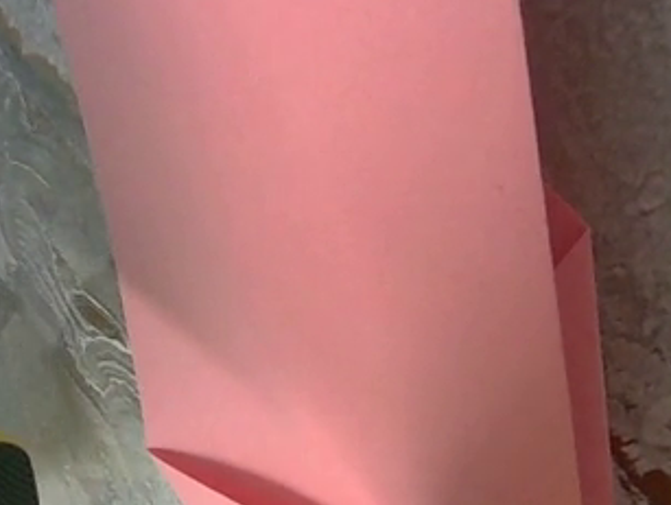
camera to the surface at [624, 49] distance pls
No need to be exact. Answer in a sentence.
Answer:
The surface at [624, 49] sits 8 cm from the camera.
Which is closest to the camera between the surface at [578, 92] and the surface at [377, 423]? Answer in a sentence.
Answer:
Out of the surface at [578, 92] and the surface at [377, 423], closest to the camera is the surface at [578, 92].
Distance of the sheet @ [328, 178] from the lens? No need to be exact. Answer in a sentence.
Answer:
In this image, the depth of the sheet @ [328, 178] is roughly 11 cm.
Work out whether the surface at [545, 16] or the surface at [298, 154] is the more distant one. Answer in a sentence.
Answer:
Comparing the surface at [298, 154] and the surface at [545, 16], the more distant object is the surface at [298, 154].
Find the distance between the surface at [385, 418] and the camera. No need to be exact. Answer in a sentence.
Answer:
The surface at [385, 418] appears at a camera distance of 11 cm.
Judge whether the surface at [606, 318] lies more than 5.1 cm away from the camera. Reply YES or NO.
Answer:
YES.
